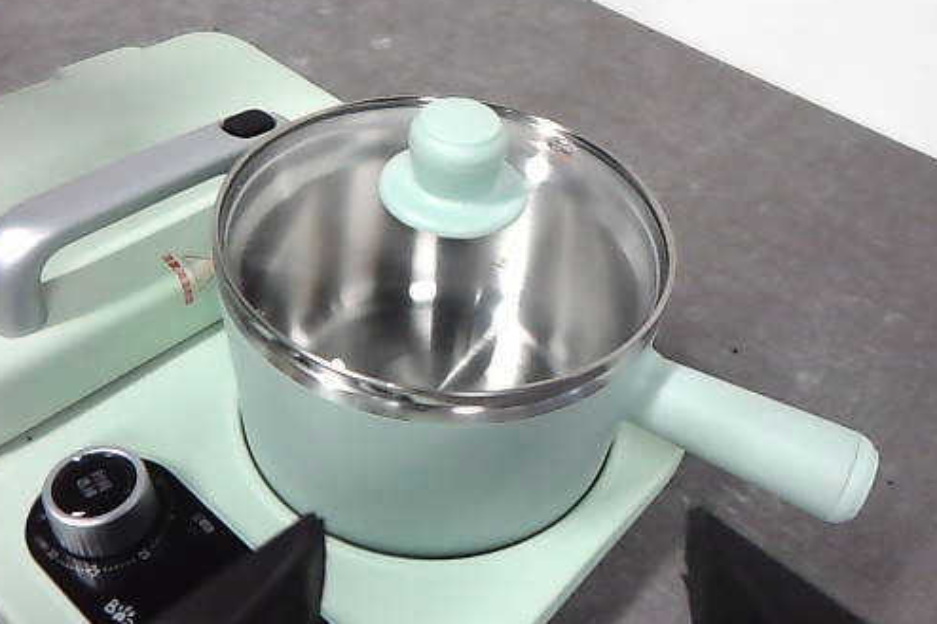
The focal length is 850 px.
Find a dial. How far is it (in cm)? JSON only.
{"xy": [99, 494], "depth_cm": 28.6}
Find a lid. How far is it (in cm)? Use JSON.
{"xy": [399, 209], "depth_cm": 27.4}
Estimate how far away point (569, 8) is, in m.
0.75
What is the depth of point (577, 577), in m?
0.31
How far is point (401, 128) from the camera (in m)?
0.34
